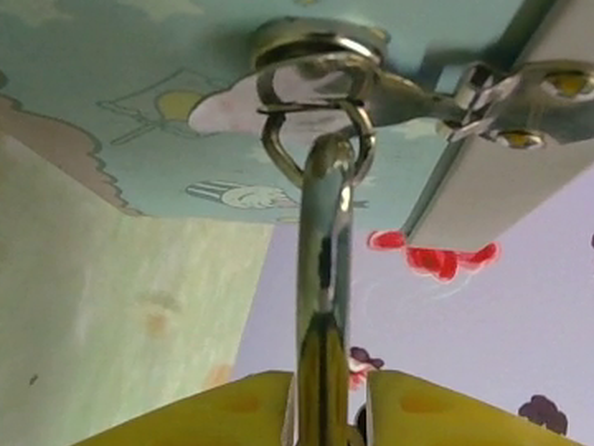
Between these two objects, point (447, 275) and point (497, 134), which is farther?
point (447, 275)

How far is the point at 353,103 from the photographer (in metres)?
0.066

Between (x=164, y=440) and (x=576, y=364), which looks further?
(x=576, y=364)

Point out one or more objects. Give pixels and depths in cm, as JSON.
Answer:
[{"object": "padlock", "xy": [324, 220], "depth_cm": 6.4}]

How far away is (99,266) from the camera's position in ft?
0.637

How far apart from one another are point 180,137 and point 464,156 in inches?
1.43

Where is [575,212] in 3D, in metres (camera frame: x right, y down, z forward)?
(0.259, -0.010, 0.595)

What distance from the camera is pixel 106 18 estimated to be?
0.060 metres

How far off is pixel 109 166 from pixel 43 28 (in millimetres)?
36

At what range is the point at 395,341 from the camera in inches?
22.84

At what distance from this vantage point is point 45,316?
16.8cm

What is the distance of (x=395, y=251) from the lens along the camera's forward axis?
594 millimetres

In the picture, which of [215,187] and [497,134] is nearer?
[497,134]

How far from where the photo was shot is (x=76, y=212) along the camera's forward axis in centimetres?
16.9

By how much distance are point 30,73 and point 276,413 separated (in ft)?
0.158

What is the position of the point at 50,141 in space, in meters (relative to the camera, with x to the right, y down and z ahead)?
(-0.034, -0.011, 0.090)

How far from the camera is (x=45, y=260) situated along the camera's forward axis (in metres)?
0.161

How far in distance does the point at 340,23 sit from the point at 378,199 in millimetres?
46
